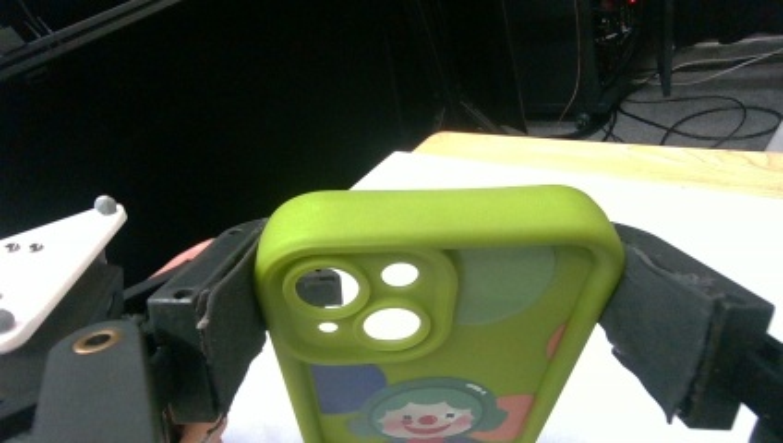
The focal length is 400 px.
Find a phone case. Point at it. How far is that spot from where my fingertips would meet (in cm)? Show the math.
Where the fingertips would meet: pixel (422, 244), depth: about 11.2 cm
Phone case: pixel (433, 290), depth: about 8.3 cm
Forward = object depth - fingertip depth = 8.3 - 11.2 = -2.9 cm
Right of the fingertips: about 0.0 cm
Down from the fingertips: about 0.8 cm
Total distance = sqrt(forward^2 + right^2 + down^2) = sqrt((-2.9)^2 + 0.0^2 + 0.8^2) = 3.0 cm
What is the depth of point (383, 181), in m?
0.58
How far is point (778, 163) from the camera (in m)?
0.38
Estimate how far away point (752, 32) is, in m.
1.66
